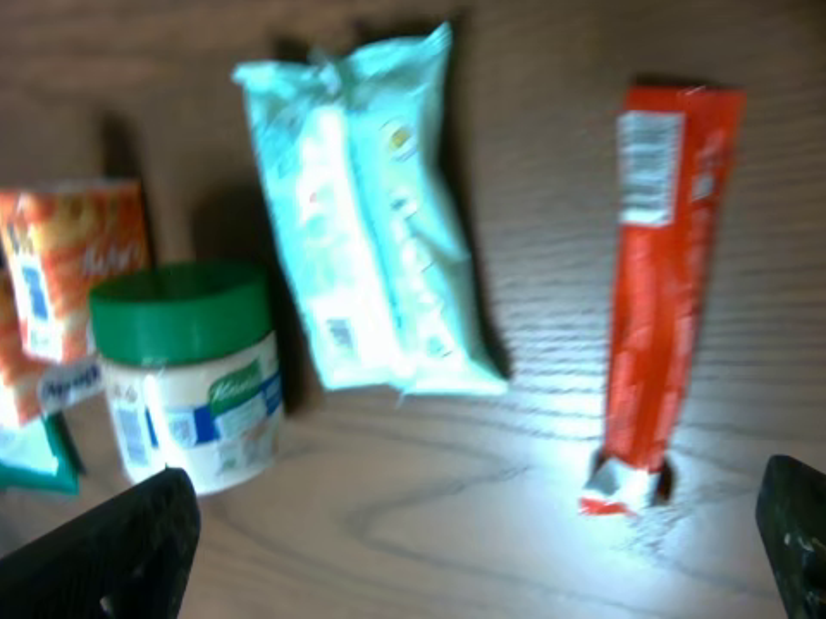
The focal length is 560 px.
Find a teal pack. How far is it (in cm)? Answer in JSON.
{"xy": [343, 112], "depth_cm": 18.0}
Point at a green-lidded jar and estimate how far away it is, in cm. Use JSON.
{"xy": [183, 324], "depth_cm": 19.9}
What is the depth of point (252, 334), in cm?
21.9
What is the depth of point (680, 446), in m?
0.202
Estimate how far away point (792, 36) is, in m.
0.153
